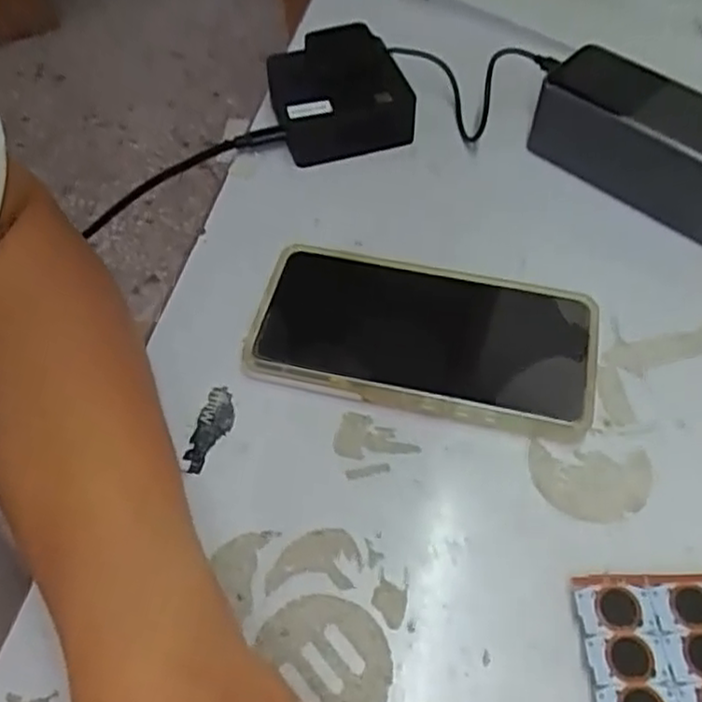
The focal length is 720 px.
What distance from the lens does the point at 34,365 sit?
28.9cm

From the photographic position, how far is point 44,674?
0.279 metres

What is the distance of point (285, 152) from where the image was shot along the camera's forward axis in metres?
0.448

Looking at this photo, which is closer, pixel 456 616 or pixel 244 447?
pixel 456 616

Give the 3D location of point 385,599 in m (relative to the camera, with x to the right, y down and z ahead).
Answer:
(0.014, 0.101, 0.293)

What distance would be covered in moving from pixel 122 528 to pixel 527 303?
0.728 ft

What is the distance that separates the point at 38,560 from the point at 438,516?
0.160 m

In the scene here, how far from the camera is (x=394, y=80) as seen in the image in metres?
0.429

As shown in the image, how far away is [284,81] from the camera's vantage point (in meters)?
0.442

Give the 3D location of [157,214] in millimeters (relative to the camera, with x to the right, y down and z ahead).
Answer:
(-398, -281, 1485)

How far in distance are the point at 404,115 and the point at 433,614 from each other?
0.287 meters

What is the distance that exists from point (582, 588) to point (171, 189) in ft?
4.640

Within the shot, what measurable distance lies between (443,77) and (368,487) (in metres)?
0.277

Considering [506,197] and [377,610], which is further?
[506,197]

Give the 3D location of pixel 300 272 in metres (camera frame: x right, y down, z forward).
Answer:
(-0.027, -0.042, 0.387)

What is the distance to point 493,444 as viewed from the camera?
13.19 inches

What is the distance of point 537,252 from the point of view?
1.544ft

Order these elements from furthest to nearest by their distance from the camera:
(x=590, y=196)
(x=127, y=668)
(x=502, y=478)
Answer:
(x=590, y=196)
(x=502, y=478)
(x=127, y=668)

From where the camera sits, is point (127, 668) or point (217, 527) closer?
point (127, 668)

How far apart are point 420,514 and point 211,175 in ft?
4.312

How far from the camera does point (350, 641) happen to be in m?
0.286

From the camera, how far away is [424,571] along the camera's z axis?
303 mm

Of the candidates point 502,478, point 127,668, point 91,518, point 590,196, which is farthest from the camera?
point 590,196
